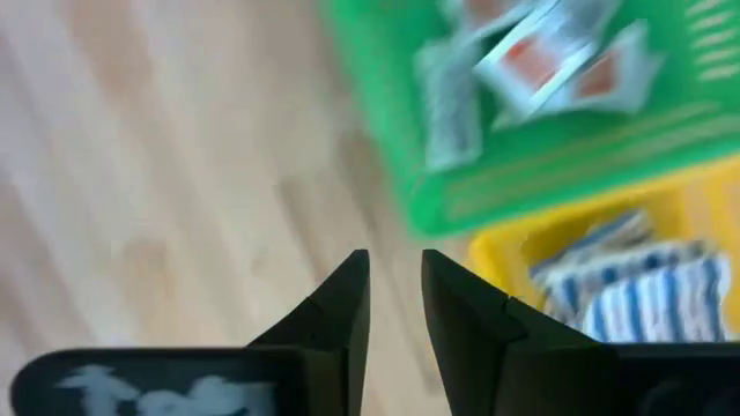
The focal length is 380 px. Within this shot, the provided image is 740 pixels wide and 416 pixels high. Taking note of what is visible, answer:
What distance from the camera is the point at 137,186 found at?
0.233 metres

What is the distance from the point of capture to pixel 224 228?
9.07 inches

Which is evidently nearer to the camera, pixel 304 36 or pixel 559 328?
pixel 559 328

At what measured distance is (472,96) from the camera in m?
0.182

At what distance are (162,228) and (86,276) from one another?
76 mm

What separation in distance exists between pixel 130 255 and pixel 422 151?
0.661 feet

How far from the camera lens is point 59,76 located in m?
0.224

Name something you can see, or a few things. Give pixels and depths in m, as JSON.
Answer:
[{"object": "yellow bin", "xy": [630, 277], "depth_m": 0.170}]

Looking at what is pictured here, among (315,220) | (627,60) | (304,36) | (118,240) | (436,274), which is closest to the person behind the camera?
(436,274)

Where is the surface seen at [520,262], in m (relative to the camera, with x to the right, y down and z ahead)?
(0.082, 0.030, 0.202)

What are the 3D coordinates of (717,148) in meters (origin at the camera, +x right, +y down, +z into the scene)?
(0.129, -0.022, 0.138)

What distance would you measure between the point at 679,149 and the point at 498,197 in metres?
0.072

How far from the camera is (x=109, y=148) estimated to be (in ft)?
0.753

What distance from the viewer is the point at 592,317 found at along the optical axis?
0.578 feet

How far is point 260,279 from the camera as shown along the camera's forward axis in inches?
9.27

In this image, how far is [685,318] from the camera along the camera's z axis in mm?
169

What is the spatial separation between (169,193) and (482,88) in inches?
7.49

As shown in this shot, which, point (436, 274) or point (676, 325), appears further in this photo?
point (676, 325)
